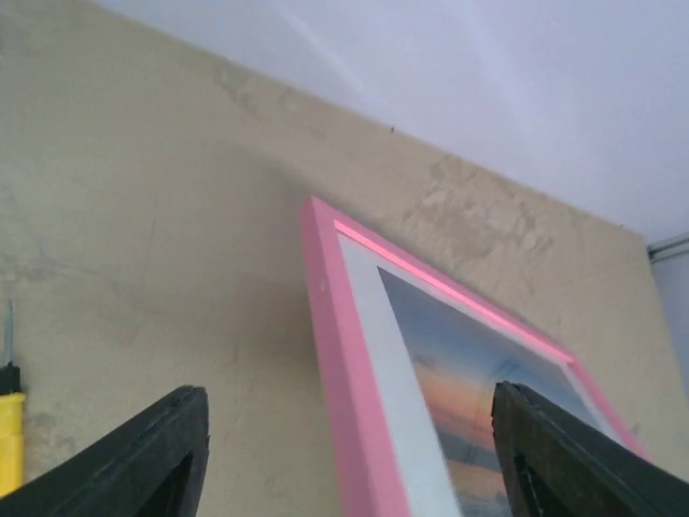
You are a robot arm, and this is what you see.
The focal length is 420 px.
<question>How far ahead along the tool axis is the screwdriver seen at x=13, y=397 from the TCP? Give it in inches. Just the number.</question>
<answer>5.4</answer>
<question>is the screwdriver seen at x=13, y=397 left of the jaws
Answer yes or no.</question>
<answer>Yes</answer>
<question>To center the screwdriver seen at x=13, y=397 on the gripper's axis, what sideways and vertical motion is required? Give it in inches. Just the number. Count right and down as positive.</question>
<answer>-8.8, 5.1</answer>
